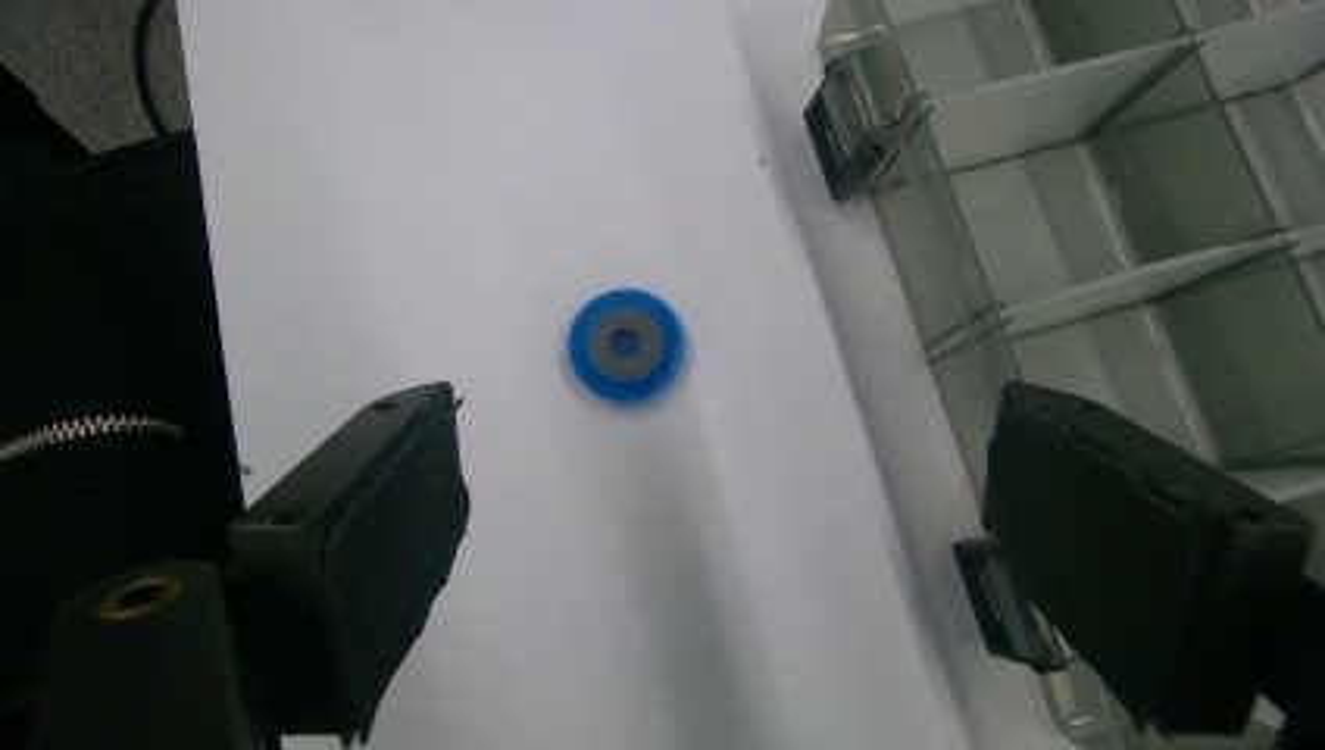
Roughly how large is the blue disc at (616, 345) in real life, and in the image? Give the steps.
Physical span ≈ 2.9 cm
Edges: (570, 345), (685, 345)
Apparent span = 685 − 570 = 115 px
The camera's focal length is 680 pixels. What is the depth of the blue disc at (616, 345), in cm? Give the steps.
Distance = focal length × physical span / apparent span = 680 × 2.9 / 115 = 17.1 cm
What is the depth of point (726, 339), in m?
0.178
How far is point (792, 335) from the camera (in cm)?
17.8
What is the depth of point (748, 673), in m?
0.162
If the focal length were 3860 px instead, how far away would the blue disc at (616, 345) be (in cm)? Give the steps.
Distance = focal length × physical span / apparent span = 3860 × 2.9 / 115 = 97.3 cm
